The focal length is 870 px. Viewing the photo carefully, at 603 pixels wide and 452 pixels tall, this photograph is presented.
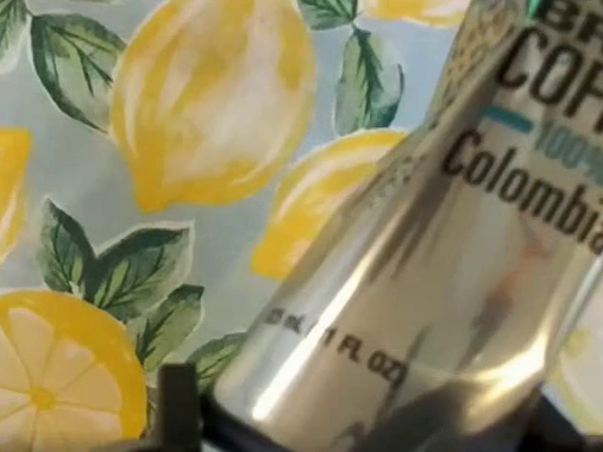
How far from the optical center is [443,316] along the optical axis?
14.0 cm

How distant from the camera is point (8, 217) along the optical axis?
0.309 m

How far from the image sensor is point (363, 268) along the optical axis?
0.145m

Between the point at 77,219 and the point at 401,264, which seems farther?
the point at 77,219

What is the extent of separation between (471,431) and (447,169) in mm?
42

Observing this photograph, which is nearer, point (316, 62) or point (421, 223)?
point (421, 223)

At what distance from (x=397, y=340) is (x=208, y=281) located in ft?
0.588

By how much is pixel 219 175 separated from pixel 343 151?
0.043m

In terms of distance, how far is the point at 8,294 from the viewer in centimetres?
31.1

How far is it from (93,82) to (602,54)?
0.662 ft

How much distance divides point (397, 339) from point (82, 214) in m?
0.196

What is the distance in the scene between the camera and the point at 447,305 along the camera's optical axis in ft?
0.461

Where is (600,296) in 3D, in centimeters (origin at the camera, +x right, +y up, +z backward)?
(10.1, -2.5, -31.4)

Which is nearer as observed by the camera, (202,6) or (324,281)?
(324,281)

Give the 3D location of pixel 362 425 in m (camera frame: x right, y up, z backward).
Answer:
(0.009, -0.031, -0.137)

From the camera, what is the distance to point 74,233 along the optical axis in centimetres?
31.0

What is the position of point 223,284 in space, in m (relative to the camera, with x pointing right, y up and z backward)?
(-0.028, -0.021, -0.312)

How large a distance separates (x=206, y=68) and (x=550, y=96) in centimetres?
18.0

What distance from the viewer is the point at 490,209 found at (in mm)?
143

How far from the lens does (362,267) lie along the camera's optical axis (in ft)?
0.475

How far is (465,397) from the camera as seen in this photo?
0.456 ft
